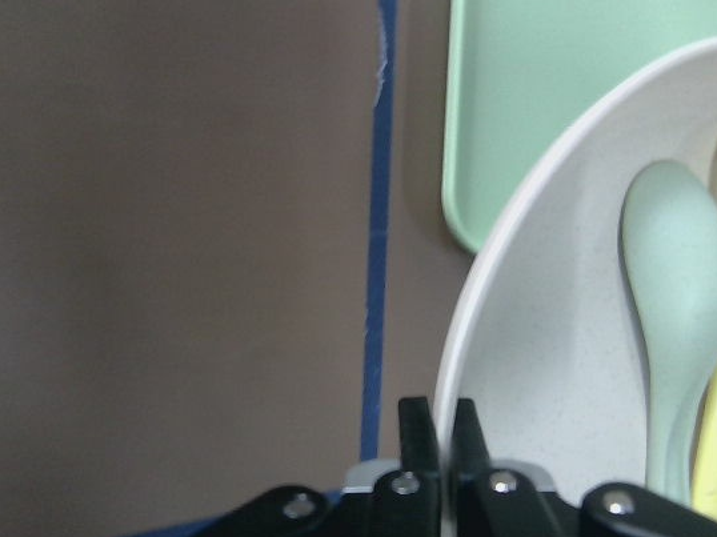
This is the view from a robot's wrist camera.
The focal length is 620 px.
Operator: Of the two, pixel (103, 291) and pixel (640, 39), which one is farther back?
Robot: pixel (640, 39)
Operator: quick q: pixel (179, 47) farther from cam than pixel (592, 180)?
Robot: yes
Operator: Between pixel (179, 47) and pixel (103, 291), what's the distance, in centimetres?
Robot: 9.6 centimeters
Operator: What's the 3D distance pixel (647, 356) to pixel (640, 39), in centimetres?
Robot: 23.4 centimeters
